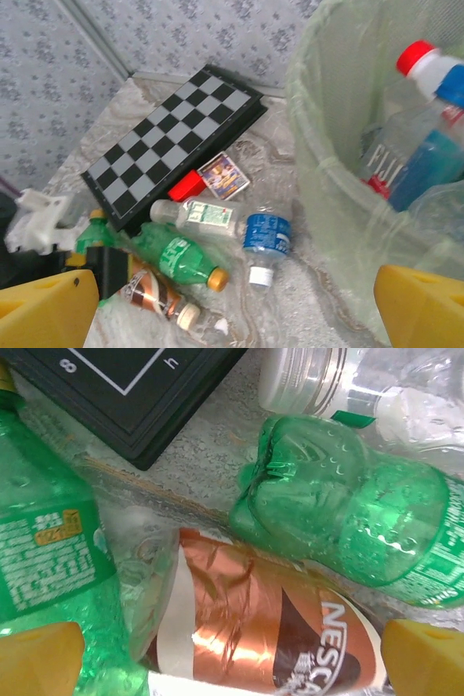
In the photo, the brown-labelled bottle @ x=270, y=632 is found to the right of the gripper.
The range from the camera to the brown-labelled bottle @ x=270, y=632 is 11 cm.
